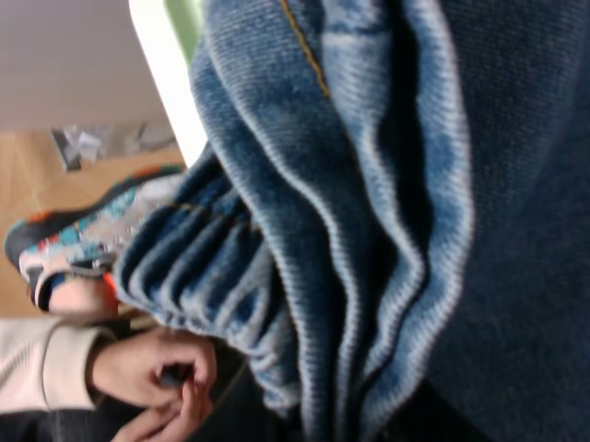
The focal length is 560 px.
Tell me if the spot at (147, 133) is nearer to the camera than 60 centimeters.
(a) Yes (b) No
(b) No
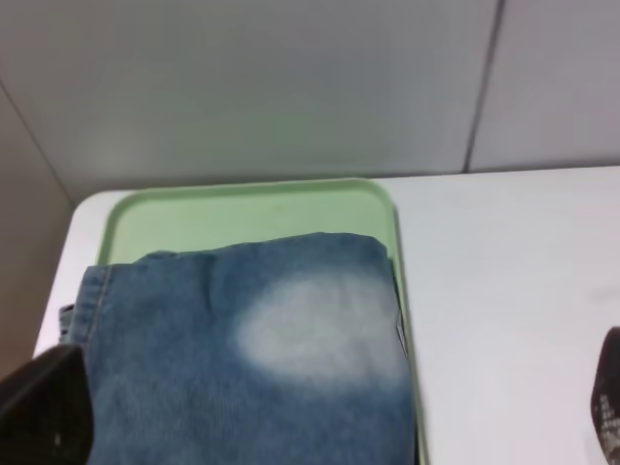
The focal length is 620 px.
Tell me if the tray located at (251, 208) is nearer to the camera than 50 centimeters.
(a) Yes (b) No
(b) No
